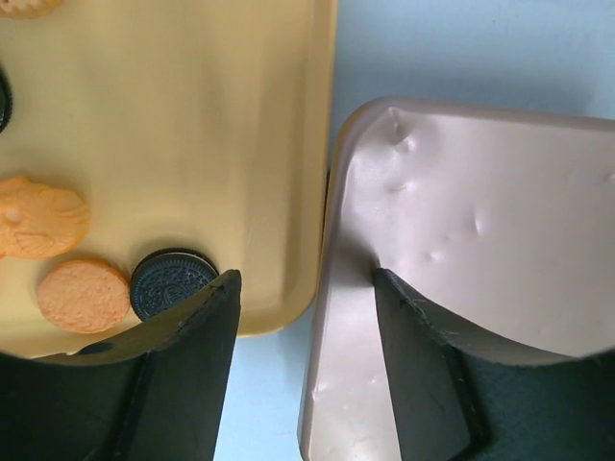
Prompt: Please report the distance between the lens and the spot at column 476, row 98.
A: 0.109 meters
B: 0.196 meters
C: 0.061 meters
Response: B

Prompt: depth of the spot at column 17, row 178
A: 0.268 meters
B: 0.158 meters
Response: B

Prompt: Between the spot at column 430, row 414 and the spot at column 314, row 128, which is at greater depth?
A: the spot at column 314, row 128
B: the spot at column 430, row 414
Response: A

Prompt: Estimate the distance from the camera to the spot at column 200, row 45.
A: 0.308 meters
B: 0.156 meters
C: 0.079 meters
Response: B

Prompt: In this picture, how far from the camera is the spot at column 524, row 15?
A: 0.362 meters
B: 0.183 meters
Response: B

